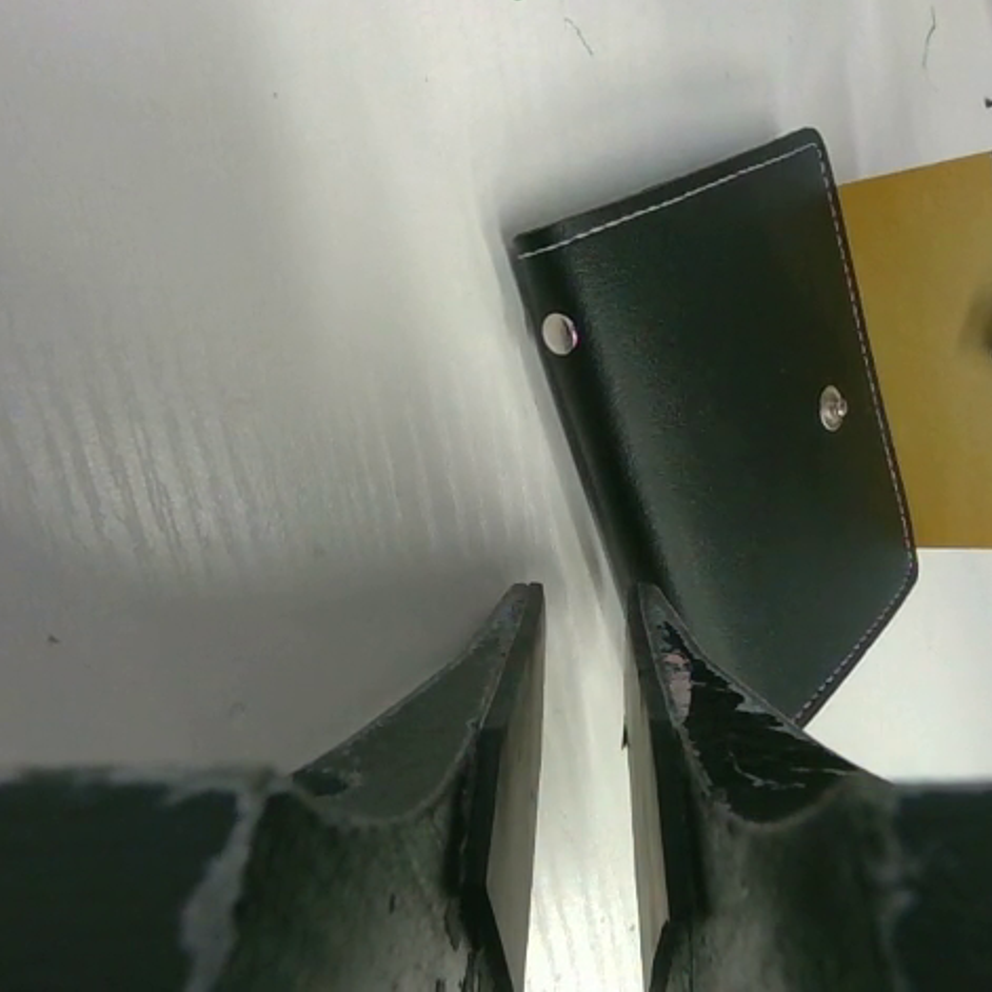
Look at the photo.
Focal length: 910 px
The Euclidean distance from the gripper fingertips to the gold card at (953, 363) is 94 mm.
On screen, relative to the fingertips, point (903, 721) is lower.
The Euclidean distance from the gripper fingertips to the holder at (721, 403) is 43 mm.
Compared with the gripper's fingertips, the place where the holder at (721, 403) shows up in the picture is higher.
